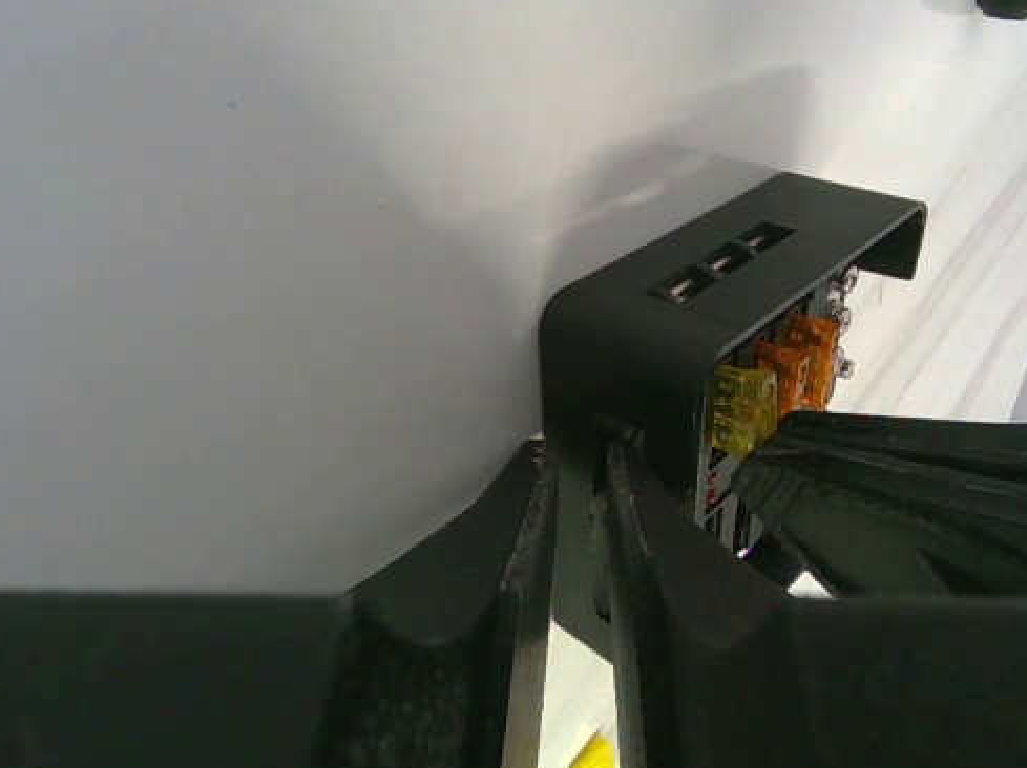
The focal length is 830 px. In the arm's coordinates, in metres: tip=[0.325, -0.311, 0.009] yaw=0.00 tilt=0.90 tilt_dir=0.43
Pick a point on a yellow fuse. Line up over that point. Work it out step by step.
Yellow fuse: pixel (744, 393)
Where the gripper would land: (545, 448)
Offset right in the picture: about 0.020 m
Offset up in the picture: about 0.013 m
Picture right, in the arm's axes = (cos(yaw), sin(yaw)) = (cos(0.00), sin(0.00)) = (1.000, 0.000)
Picture up, in the arm's axes = (-sin(yaw), cos(yaw)) = (0.000, 1.000)
Move = offset right * picture right + offset up * picture up = 0.020 * (1.000, 0.000) + 0.013 * (0.000, 1.000) = (0.020, 0.013) m
Target = tip + move = (0.325, -0.311) + (0.020, 0.013) = (0.345, -0.298) m
Length of the move = sqrt(0.020^2 + 0.013^2) = 0.024 m
Lined up already (within 0.02 m)? 0.024 >= 0.02, so no
